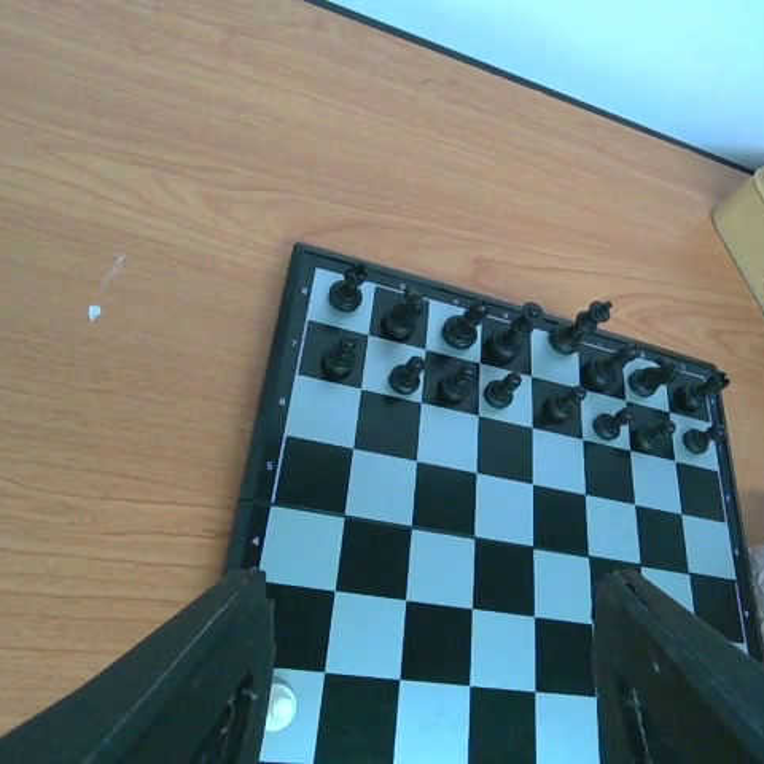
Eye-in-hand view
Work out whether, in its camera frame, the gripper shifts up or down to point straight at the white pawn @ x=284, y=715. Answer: down
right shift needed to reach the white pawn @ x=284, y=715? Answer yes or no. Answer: no
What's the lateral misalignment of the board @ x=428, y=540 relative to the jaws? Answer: left 2 mm
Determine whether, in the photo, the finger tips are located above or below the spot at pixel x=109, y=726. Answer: above
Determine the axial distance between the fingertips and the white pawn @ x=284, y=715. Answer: 86 mm
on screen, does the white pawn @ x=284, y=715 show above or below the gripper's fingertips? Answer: below
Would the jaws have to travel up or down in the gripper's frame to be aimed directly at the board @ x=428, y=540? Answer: down
